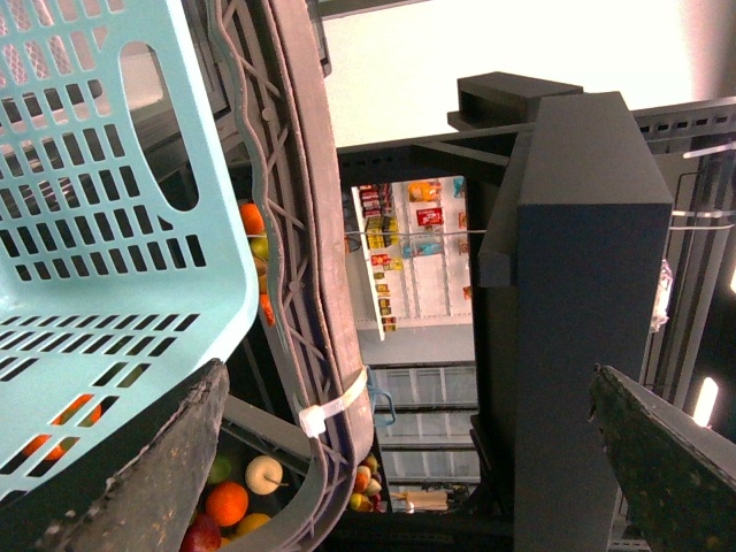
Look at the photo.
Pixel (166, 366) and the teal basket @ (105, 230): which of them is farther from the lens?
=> The teal basket @ (105, 230).
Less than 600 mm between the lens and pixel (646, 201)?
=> Yes.
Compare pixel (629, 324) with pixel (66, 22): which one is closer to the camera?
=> Pixel (66, 22).
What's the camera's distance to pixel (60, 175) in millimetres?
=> 305 mm.
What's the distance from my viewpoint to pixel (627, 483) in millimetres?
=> 88 mm.
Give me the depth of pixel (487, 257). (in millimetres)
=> 367 mm.
